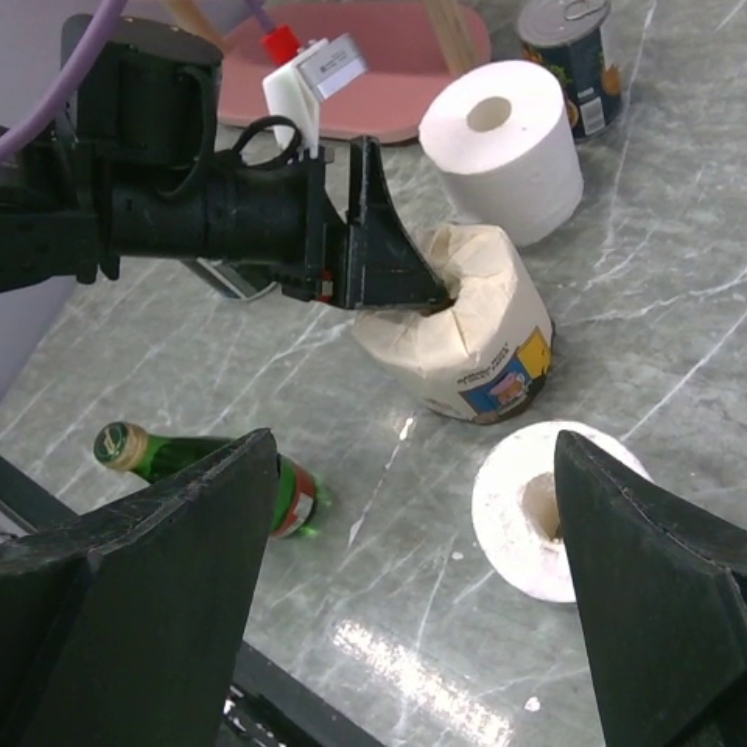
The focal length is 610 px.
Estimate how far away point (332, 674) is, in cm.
44.3
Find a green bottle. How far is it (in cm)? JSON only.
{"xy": [123, 447], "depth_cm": 35.0}
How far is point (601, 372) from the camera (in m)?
0.46
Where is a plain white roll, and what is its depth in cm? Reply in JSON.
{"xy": [494, 131], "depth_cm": 45.4}
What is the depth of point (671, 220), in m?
0.49
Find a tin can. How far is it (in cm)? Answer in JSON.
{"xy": [564, 31], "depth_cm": 46.0}
